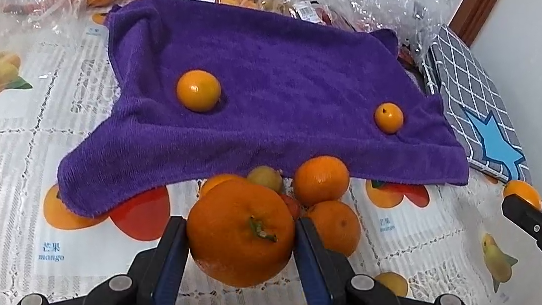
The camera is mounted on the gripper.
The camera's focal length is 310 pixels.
How far is the purple towel at pixel (x=270, y=80) located from the large orange at pixel (x=240, y=232)? (in cm) Number only.
Answer: 22.8
How far back from the lens is the large orange at pixel (x=240, y=232)? (in cm) Number only.
Answer: 9.9
Set the gripper width for the large orange at pixel (x=240, y=232): how wide is it? (in cm) Number only.
Answer: 4.0
what depth is the purple towel at pixel (x=270, y=80) at
(in cm) Number only.
Answer: 30.5
